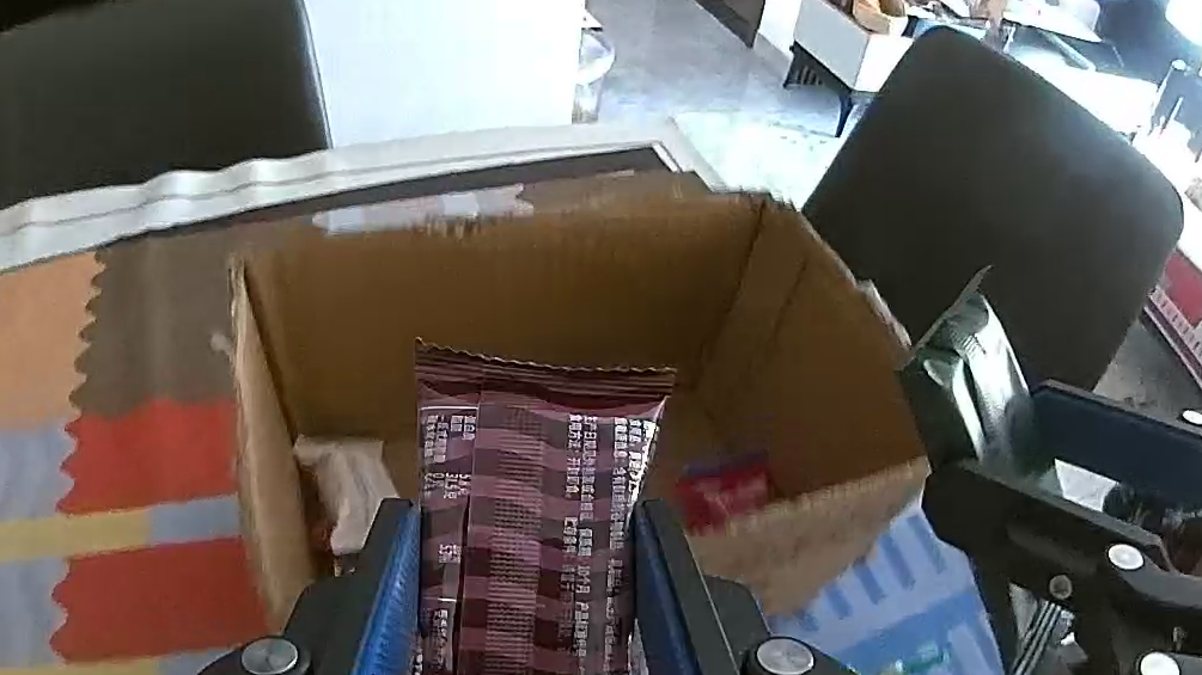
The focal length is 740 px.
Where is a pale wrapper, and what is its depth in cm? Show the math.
Pixel: (349, 474)
Edge pixels: (320, 498), (388, 471)
Apparent size = √((388 − 320)² + (498 − 471)²) = 73 px
Real size ≈ 3.4 cm
Depth = focal length × real size ÷ apparent size = 740 × 3.4 ÷ 73 = 34.5 cm
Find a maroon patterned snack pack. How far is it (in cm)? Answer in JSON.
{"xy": [529, 624], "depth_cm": 11.0}
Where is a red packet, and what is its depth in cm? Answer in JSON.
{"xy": [726, 492], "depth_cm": 33.9}
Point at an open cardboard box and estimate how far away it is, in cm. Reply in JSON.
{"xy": [571, 289], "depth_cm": 32.2}
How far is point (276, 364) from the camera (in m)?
0.305
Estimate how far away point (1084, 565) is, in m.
0.097
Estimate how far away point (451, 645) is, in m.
0.111
